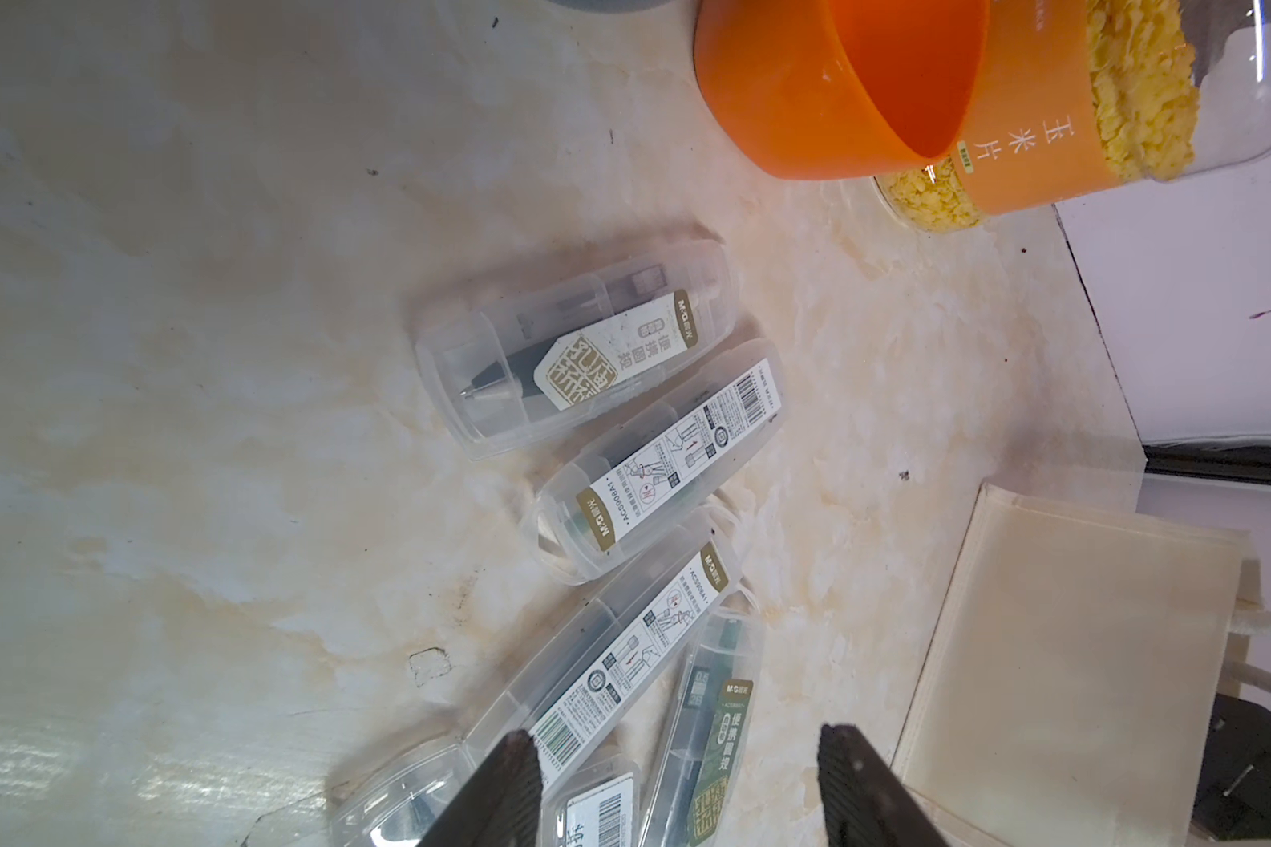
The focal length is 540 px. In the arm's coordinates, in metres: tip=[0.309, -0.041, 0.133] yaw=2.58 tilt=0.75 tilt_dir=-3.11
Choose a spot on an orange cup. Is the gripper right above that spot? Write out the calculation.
Orange cup: at (835, 85)
Spot straight below the gripper: (463, 594)
Error right in the image ≈ 0.107 m
Error up in the image ≈ 0.163 m
Image right, in the arm's axes = (cos(yaw), sin(yaw)) = (cos(2.58), sin(2.58)) = (-0.846, 0.533)
Image up, in the arm's axes = (-sin(yaw), cos(yaw)) = (-0.533, -0.846)
Move = error right × image right + error up × image up = 0.107 × (-0.846, 0.533) + 0.163 × (-0.533, -0.846) = (-0.177, -0.081) m
Target = tip + move = (0.309, -0.041) + (-0.177, -0.081) = (0.132, -0.122) m
Length of the move = √((-0.177)² + (-0.081)²) = 0.195 m
Lined up (within 0.02 m)? 0.195 ≥ 0.02, so no
